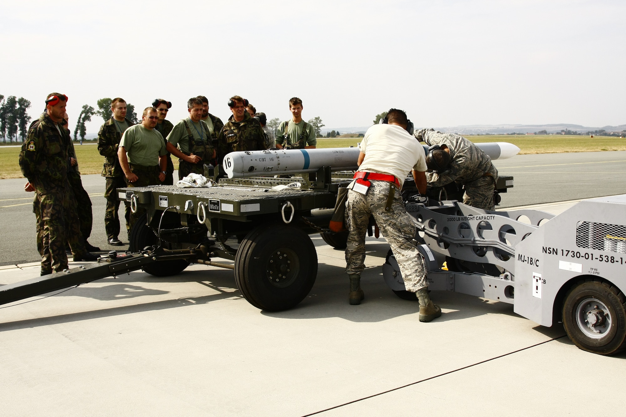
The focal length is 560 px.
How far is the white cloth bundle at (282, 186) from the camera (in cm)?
572.7
